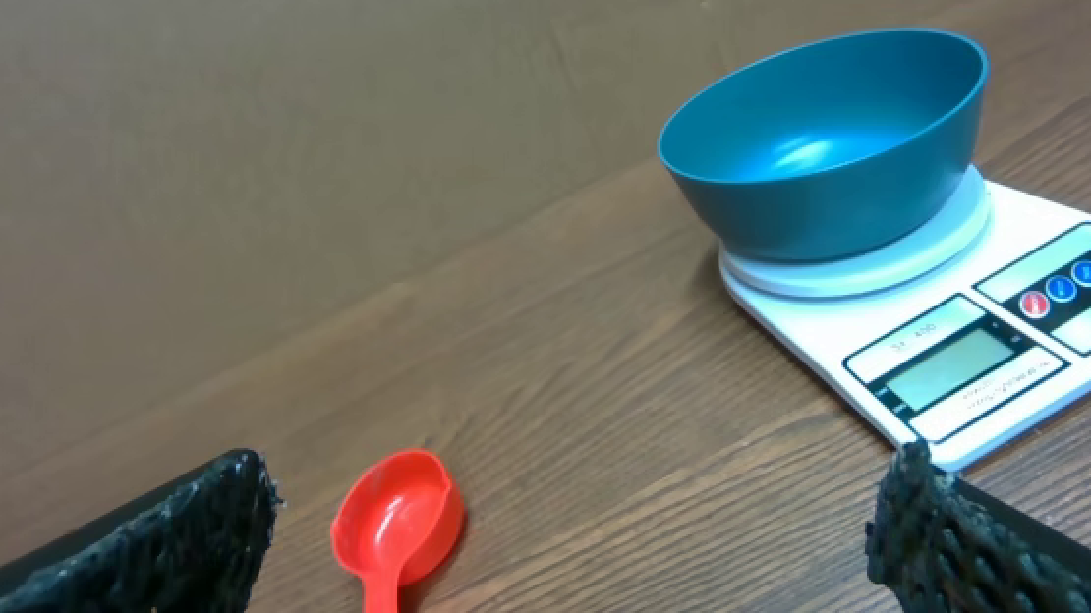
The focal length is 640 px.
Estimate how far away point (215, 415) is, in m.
0.532
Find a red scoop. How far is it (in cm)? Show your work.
Pixel: (400, 525)
Edge pixels: (353, 572), (448, 469)
Apparent size = √((448 − 353)² + (572 − 469)²) = 140 px
Physical size ≈ 6.6 cm
Distance = focal length × physical size ÷ apparent size = 640 × 6.6 ÷ 140 = 30.2 cm
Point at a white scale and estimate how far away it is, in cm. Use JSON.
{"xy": [1025, 327], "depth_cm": 27.0}
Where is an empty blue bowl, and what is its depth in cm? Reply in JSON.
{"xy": [828, 140], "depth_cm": 40.6}
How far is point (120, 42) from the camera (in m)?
0.493
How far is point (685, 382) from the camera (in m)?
0.349
